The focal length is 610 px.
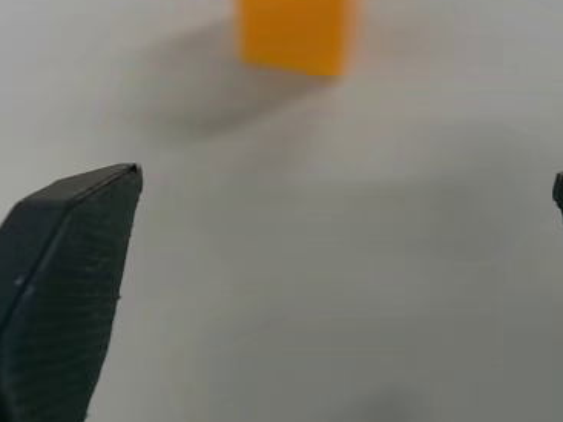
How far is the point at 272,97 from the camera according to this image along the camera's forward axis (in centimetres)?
16.7

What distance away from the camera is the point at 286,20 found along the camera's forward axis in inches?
6.48

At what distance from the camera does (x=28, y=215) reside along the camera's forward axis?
2.92 inches

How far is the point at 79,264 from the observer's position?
74 millimetres

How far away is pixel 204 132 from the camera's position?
15.9 centimetres

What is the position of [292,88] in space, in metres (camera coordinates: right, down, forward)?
(0.003, -0.035, 0.169)

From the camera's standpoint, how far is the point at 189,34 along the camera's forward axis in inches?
7.10

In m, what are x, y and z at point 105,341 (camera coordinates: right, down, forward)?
(-0.024, 0.018, 0.086)

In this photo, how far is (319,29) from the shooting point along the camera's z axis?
0.164 meters

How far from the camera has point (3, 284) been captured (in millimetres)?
64

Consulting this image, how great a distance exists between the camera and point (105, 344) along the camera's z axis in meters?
0.086
